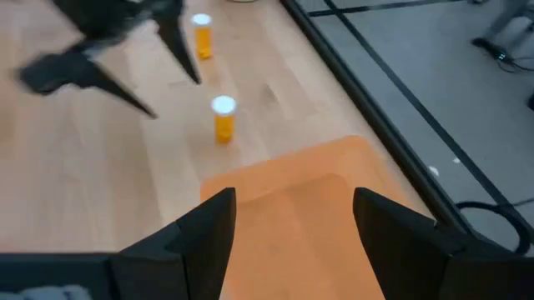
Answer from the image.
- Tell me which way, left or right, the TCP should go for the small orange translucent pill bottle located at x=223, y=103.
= left
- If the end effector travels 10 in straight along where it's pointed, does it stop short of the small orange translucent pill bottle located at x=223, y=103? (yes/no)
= No
